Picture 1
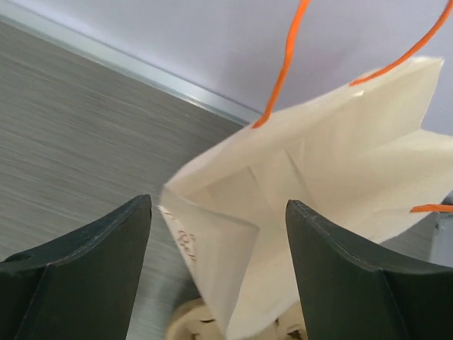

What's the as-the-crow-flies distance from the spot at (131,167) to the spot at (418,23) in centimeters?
35.4 cm

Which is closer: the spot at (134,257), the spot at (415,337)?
the spot at (415,337)

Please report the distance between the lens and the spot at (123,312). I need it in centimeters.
11.0 cm

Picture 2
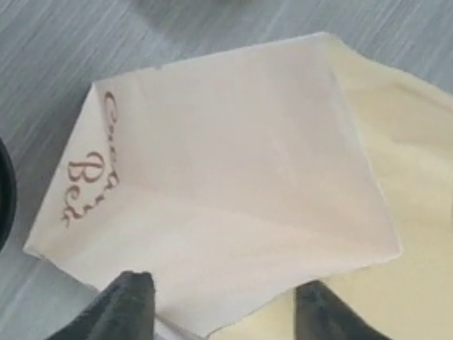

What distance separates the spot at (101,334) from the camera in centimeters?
10.2 cm

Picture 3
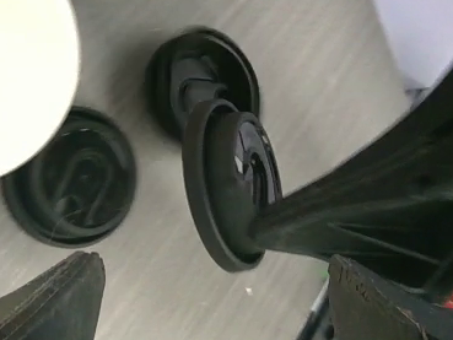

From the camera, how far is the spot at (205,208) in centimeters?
21.1 cm

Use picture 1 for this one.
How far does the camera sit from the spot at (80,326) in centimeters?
7.7 cm

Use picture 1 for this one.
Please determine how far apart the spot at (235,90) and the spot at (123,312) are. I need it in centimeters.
38.3 cm

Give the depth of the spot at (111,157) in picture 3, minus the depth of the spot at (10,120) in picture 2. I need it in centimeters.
-6.2 cm

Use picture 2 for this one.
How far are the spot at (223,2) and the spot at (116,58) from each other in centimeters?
8.3 cm

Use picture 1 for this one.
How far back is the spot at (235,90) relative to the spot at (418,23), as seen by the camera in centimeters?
19.9 cm

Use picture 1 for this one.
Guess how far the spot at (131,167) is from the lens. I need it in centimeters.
41.6 cm

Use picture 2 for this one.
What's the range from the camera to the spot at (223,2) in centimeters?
42.2 cm

